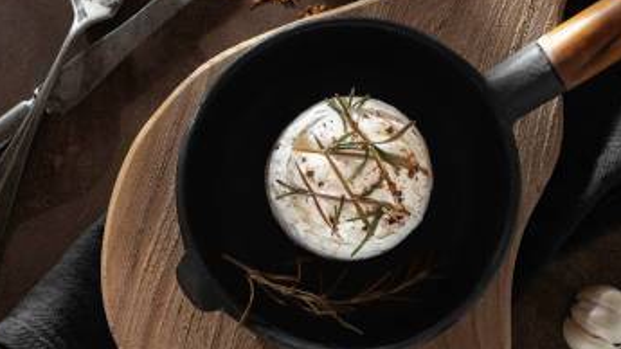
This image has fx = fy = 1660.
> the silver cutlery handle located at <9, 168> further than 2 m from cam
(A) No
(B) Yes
A
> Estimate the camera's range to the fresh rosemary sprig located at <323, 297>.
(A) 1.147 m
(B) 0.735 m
B
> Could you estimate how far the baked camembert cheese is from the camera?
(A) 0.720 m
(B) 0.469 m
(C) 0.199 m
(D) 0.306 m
A
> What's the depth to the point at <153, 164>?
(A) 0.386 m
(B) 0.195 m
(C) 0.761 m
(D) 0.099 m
C
